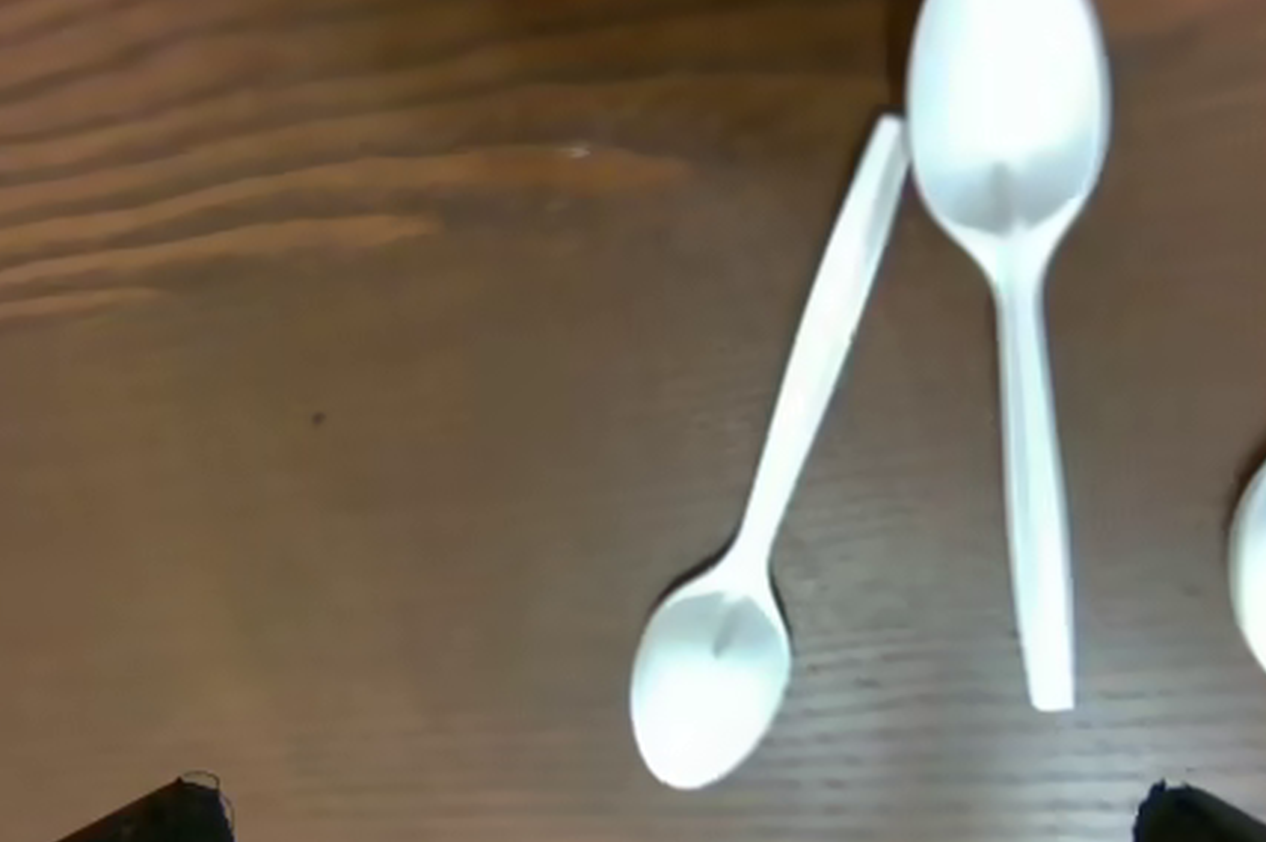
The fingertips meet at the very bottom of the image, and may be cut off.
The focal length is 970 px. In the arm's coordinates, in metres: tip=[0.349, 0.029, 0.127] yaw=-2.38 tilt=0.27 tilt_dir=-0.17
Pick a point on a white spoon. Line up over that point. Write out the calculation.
White spoon: pixel (713, 647)
Spot straight below the gripper: (764, 505)
Gap right in the image: about -0.011 m
Gap up in the image: about -0.034 m
Image right, in the arm's axes = (cos(yaw), sin(yaw)) = (cos(-2.38), sin(-2.38)) = (-0.724, -0.690)
Image up, in the arm's axes = (-sin(yaw), cos(yaw)) = (0.690, -0.724)
Move = gap right * image right + gap up * image up = -0.011 * (-0.724, -0.690) + (-0.034) * (0.690, -0.724) = (-0.015, 0.032) m
New position = tip + move = (0.349, 0.029) + (-0.015, 0.032) = (0.334, 0.061) m
Distance to move = sqrt((-0.015)^2 + 0.032^2) = 0.035 m
Lined up to begin with (within 0.02 m)? 0.035 >= 0.02, so no
